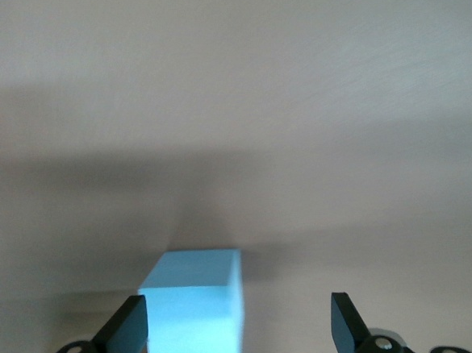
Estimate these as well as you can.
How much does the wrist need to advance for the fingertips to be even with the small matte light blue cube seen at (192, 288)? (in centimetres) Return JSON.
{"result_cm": 3.1}
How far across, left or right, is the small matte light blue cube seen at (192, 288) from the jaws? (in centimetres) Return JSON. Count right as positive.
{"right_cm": -3.1}
